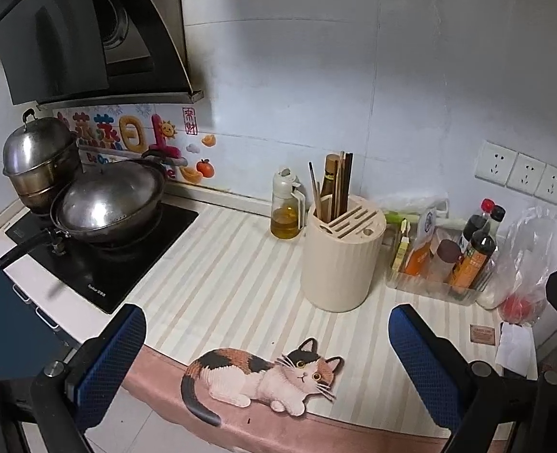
Q1. How far does the desk at (x=224, y=277) lie from the point of view of this shot, in m? Tell me briefly.
A1. Estimated at 0.664 meters.

Q2. farther from camera: the spot at (x=65, y=374) or the spot at (x=24, y=127)? Answer in a sentence.
A2. The spot at (x=24, y=127) is more distant.

Q3. please estimate depth for the spot at (x=152, y=139)
Use m. Tell me briefly.
A3. Around 0.815 meters.

